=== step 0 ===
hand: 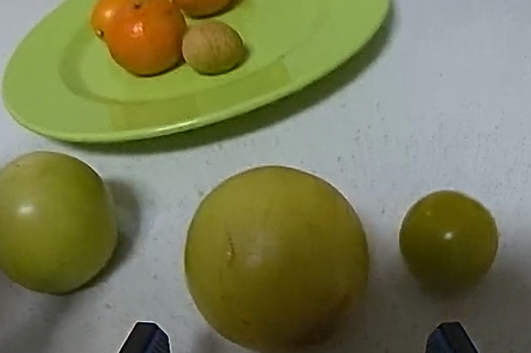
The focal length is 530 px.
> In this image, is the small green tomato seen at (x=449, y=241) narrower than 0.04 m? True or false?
True
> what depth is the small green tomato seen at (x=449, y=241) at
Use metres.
0.142
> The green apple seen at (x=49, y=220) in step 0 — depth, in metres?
0.152
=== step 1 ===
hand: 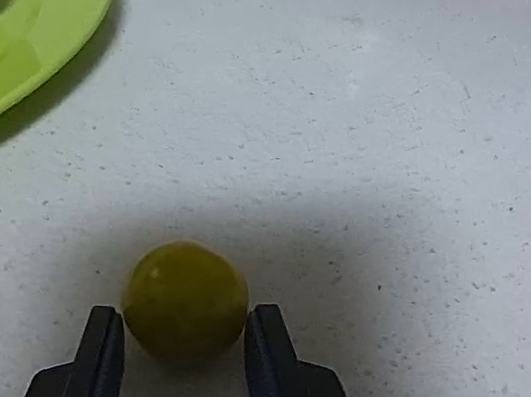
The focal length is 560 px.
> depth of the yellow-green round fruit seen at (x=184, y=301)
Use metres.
0.116
